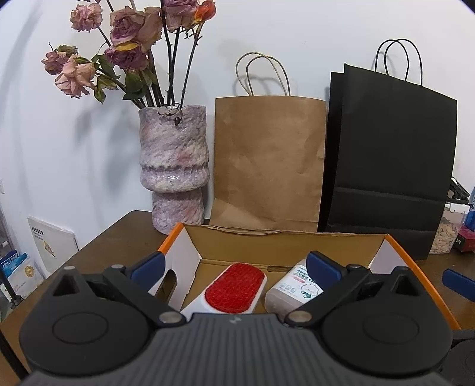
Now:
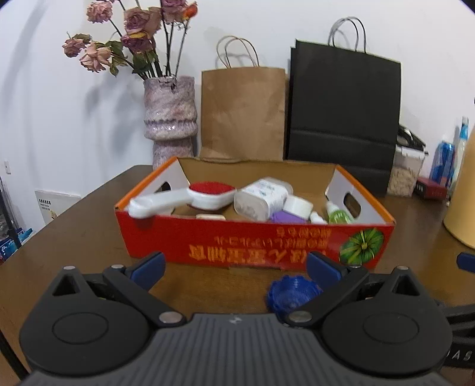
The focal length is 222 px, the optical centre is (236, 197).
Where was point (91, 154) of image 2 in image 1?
[83, 189]
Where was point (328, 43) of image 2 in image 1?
[375, 70]
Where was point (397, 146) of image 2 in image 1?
[446, 203]
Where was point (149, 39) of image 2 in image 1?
[144, 52]
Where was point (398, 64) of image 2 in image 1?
[455, 101]
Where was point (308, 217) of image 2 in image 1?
hidden
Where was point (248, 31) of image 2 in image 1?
[276, 47]
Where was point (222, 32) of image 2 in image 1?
[243, 47]
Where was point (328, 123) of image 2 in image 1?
[379, 178]
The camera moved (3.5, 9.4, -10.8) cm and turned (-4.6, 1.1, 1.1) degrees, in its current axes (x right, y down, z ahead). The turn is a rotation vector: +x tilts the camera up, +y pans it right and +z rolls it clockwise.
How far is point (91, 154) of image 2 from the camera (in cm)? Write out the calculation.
Match in image 1: (83, 189)
Lens distortion: too large to triangulate
Depth ~ 66.7 cm
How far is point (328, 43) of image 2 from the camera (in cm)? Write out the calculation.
Match in image 1: (375, 70)
Lens distortion: too large to triangulate
Depth ~ 42.0 cm
